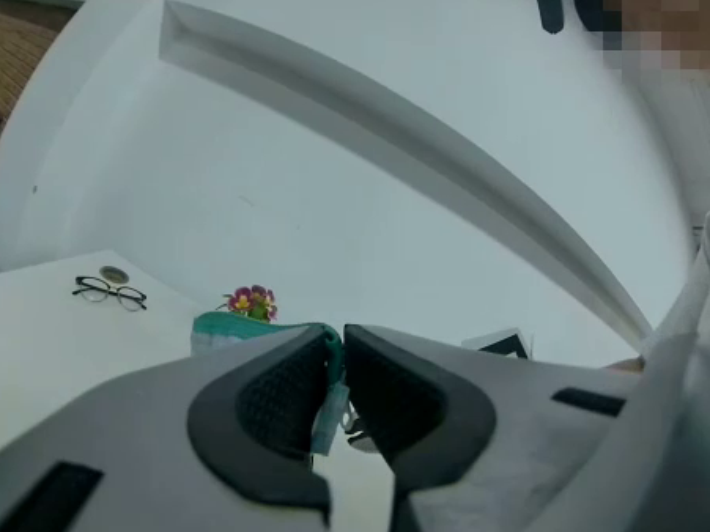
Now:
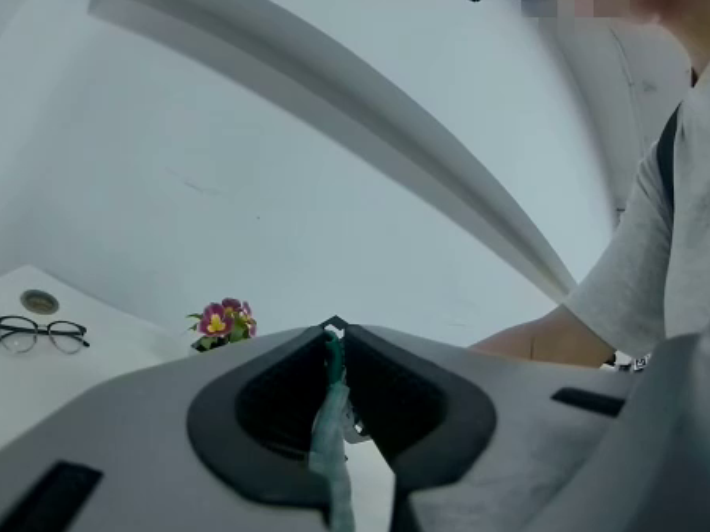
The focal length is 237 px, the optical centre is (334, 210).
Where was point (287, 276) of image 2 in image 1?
[319, 280]
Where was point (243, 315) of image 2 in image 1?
[266, 300]
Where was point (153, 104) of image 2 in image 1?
[215, 133]
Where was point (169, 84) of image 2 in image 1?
[227, 117]
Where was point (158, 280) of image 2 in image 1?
[211, 274]
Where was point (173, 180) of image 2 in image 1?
[230, 193]
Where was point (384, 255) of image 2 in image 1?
[416, 269]
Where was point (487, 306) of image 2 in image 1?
[534, 333]
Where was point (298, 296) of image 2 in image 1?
[328, 300]
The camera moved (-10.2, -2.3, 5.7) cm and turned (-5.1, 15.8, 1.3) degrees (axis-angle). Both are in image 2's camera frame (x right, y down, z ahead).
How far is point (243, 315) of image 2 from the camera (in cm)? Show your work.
Same point in image 1: (266, 300)
Lens distortion: too large to triangulate
Depth by eye: about 33.8 cm
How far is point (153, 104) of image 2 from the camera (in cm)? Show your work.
Same point in image 1: (215, 133)
Lens distortion: too large to triangulate
Depth by eye: about 47.8 cm
